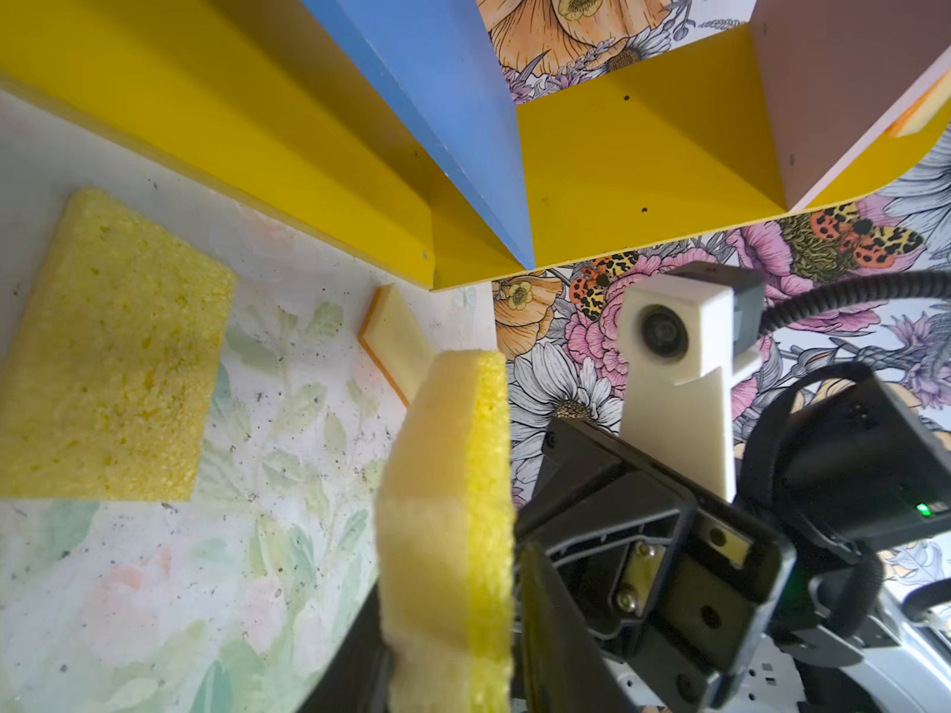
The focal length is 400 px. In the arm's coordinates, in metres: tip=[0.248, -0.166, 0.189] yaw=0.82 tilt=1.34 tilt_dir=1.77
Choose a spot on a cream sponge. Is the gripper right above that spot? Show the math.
Cream sponge: pixel (399, 337)
Going straight down, the gripper lands at: (27, 568)
Gap right in the image ≈ 0.210 m
Gap up in the image ≈ 0.185 m
Image right, in the arm's axes = (cos(yaw), sin(yaw)) = (cos(0.82), sin(0.82)) = (0.682, 0.731)
Image up, in the arm's axes = (-sin(yaw), cos(yaw)) = (-0.731, 0.682)
Move = gap right × image right + gap up × image up = 0.210 × (0.682, 0.731) + 0.185 × (-0.731, 0.682) = (0.008, 0.280) m
Target = tip + move = (0.248, -0.166) + (0.008, 0.280) = (0.256, 0.114) m
Distance to move = √(0.008² + 0.280²) = 0.280 m
Lined up (within 0.02 m)? 0.280 ≥ 0.02, so no
